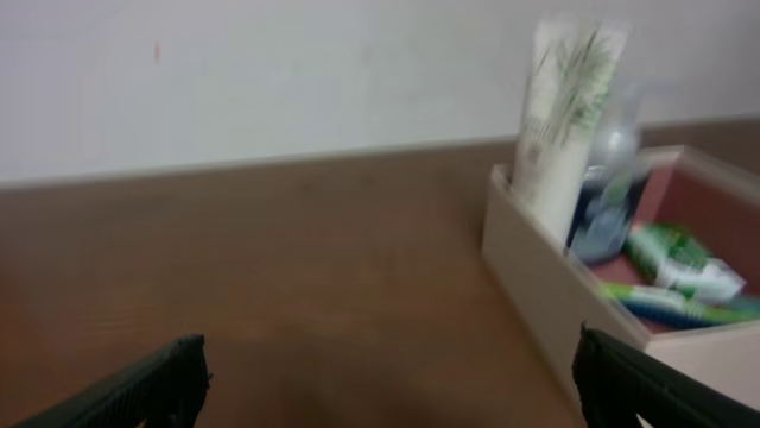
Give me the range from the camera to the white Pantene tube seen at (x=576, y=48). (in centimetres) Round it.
The depth is 24 centimetres.
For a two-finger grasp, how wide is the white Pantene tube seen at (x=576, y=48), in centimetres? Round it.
Around 5 centimetres, I'd say.
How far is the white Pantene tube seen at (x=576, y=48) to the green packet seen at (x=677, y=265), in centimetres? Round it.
My estimate is 20 centimetres.
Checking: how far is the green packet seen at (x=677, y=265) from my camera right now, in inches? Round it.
Depth: 12 inches.
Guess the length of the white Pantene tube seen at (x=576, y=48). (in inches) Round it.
It's about 5 inches long.
